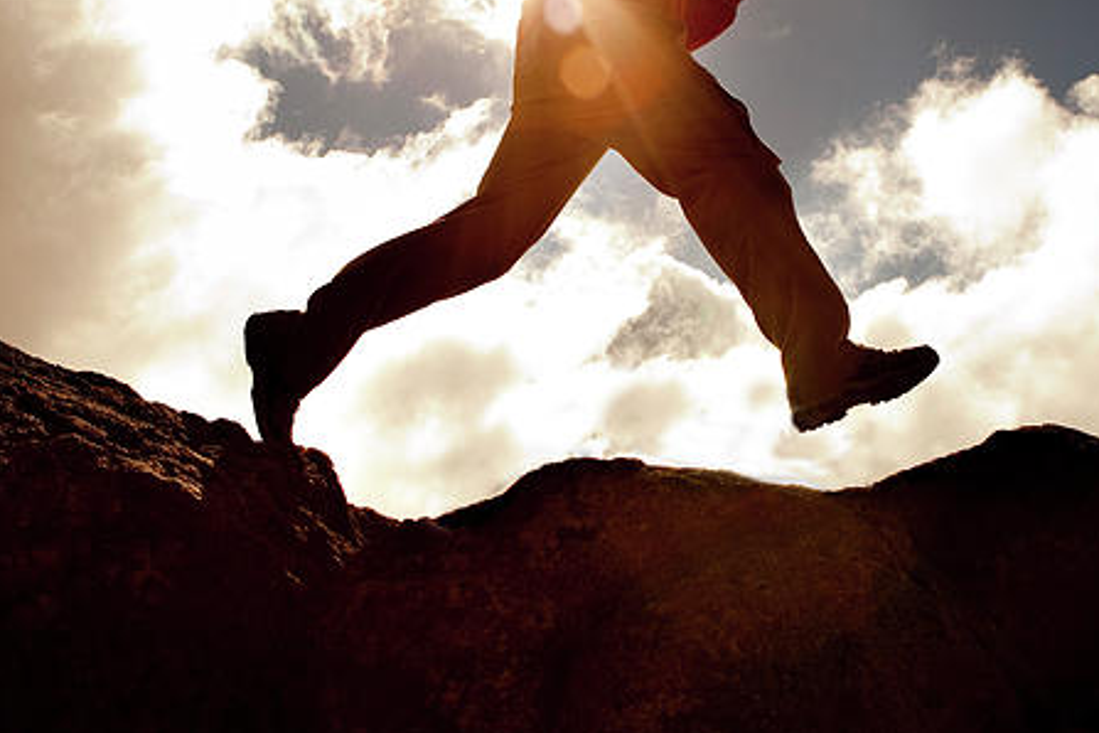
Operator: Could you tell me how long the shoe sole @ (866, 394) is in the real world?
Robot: Approx. 0.3 m.
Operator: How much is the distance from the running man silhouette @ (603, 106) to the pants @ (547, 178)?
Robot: Approx. 0.2 m.
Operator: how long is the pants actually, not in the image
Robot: Approx. 1.0 m.
